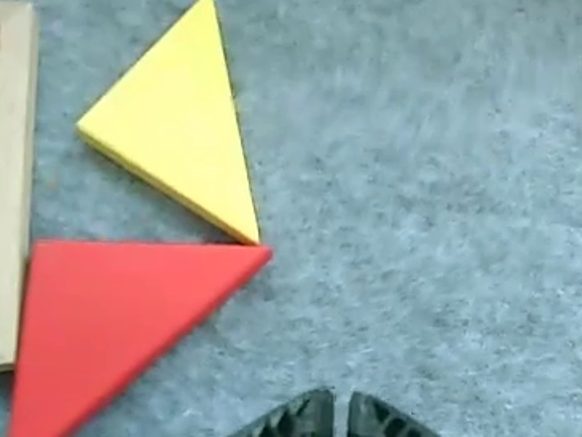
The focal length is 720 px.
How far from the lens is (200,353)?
0.710ft

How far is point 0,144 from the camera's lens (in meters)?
0.231

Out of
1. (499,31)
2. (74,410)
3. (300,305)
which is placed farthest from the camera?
(499,31)

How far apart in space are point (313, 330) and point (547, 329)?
0.076m

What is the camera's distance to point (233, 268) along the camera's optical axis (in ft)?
0.712

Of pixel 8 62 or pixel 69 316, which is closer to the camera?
pixel 69 316

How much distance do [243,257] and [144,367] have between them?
0.042 meters

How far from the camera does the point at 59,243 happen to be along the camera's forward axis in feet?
0.715

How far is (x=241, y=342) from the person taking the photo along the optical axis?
219mm

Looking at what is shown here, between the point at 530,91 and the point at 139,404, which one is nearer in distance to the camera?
the point at 139,404

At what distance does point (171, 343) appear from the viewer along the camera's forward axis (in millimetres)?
211

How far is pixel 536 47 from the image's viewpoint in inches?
10.69

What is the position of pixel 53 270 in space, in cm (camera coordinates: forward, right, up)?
(21.5, -6.7, -1.5)

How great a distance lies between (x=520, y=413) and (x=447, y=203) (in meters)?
0.074

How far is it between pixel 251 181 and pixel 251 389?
2.71 inches

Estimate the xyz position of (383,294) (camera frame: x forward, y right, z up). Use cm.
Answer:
(22.6, 2.9, -2.4)

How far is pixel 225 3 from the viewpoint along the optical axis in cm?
26.9

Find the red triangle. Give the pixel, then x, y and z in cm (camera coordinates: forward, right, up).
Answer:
[107,324], at (20.9, -5.1, -3.0)
